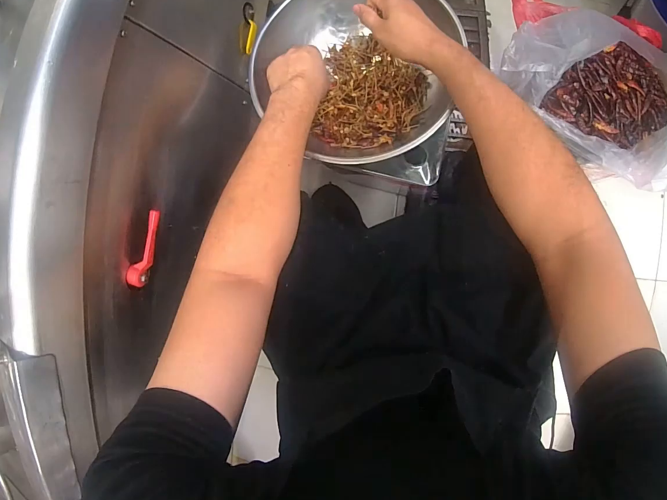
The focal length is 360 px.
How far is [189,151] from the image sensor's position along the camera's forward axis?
44.0 cm

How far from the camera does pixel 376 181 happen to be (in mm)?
878

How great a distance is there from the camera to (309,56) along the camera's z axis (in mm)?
447

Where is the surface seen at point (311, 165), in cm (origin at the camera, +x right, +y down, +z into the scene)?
(-5.5, -21.7, 90.6)

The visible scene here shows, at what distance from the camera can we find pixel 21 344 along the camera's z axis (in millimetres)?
223

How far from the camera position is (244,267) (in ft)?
1.127

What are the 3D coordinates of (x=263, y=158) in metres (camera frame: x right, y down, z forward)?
(-0.078, -0.102, 0.390)

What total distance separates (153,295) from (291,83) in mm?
330

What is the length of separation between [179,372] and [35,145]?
8.98 inches

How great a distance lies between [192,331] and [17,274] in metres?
0.169

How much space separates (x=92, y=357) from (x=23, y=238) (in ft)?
0.546

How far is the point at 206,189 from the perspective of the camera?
49.0 centimetres

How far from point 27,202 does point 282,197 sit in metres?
0.263

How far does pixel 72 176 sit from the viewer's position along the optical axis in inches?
9.86

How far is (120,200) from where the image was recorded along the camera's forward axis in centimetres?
33.7

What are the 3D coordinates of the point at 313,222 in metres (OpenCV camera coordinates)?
(-0.028, -0.040, 0.510)

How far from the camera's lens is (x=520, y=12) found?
437 mm
